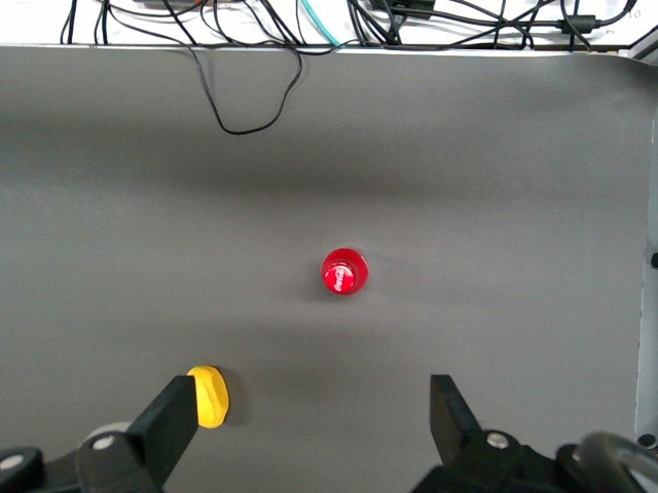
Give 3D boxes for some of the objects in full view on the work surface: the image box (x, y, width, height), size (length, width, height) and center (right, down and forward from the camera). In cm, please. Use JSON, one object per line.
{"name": "red bottle cap", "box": [321, 249, 47, 47], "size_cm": [4.3, 4.1, 17.5], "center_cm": [2.0, 2.5, 44.5]}

